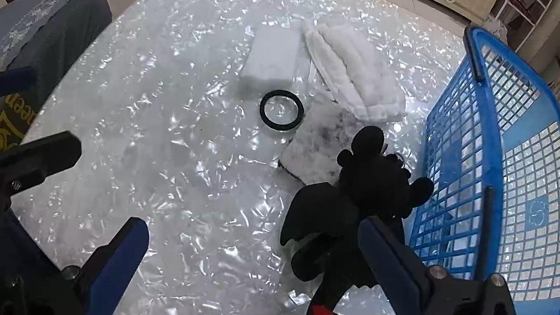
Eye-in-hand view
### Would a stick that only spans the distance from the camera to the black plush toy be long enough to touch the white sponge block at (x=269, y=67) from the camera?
no

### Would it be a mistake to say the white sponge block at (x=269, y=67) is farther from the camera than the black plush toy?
no

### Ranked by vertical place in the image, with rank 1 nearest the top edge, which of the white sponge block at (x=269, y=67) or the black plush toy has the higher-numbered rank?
the black plush toy

